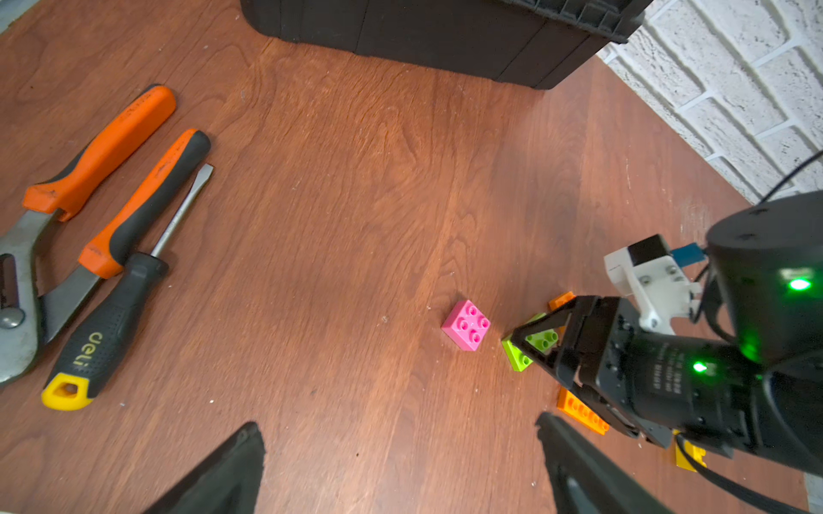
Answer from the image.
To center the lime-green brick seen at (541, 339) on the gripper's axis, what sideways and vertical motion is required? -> 13.9 cm to the right, 10.7 cm down
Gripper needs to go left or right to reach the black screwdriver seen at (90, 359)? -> left
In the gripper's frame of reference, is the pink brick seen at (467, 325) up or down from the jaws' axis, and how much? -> 7.4 cm down
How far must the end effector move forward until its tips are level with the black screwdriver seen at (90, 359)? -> 5.6 cm
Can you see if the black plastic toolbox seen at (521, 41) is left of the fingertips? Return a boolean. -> false
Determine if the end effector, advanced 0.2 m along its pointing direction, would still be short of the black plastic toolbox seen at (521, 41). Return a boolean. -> true
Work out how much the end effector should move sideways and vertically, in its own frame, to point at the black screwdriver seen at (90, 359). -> 17.2 cm to the left, 2.5 cm down
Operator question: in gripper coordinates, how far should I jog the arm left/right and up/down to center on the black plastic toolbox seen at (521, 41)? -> 12.4 cm to the right, 14.9 cm up
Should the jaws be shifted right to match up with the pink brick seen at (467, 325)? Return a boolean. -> true
